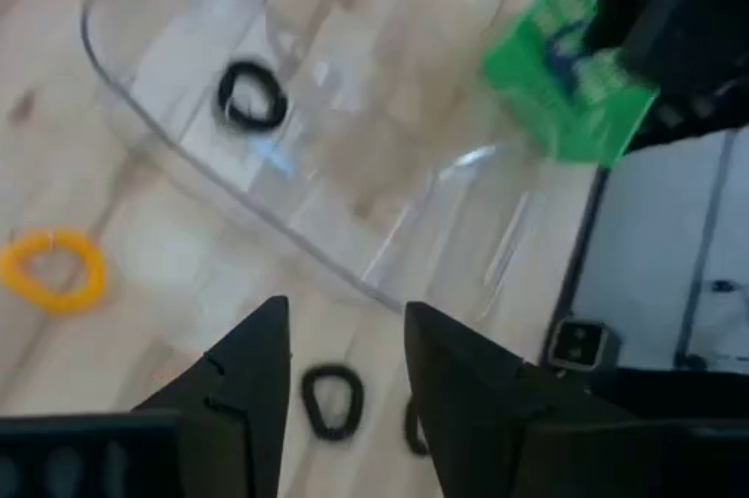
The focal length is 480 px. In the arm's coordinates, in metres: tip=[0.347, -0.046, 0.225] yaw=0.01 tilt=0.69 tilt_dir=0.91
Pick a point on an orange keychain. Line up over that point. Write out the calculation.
Orange keychain: at (72, 301)
Where the gripper would land: (171, 321)
Error right in the picture ≈ -0.057 m
Error up in the picture ≈ 0.012 m
Picture right, in the arm's axes = (cos(yaw), sin(yaw)) = (cos(0.01), sin(0.01)) = (1.000, 0.010)
Picture up, in the arm's axes = (-sin(yaw), cos(yaw)) = (-0.010, 1.000)
Move = error right × picture right + error up × picture up = -0.057 × (1.000, 0.010) + 0.012 × (-0.010, 1.000) = (-0.057, 0.011) m
Goal = tip + move = (0.347, -0.046) + (-0.057, 0.011) = (0.290, -0.035) m
Distance to move = √((-0.057)² + 0.011²) = 0.058 m
Lined up already (within 0.02 m)? 0.058 ≥ 0.02, so no
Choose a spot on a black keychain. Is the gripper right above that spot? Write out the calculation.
Black keychain: at (245, 69)
Where the gripper would land: (171, 321)
Error right in the picture ≈ 0.037 m
Error up in the picture ≈ 0.170 m
Picture right, in the arm's axes = (cos(yaw), sin(yaw)) = (cos(0.01), sin(0.01)) = (1.000, 0.010)
Picture up, in the arm's axes = (-sin(yaw), cos(yaw)) = (-0.010, 1.000)
Move = error right × picture right + error up × picture up = 0.037 × (1.000, 0.010) + 0.170 × (-0.010, 1.000) = (0.035, 0.170) m
Goal = tip + move = (0.347, -0.046) + (0.035, 0.170) = (0.382, 0.124) m
Distance to move = √(0.035² + 0.170²) = 0.174 m
Lined up (within 0.02 m)? 0.174 ≥ 0.02, so no
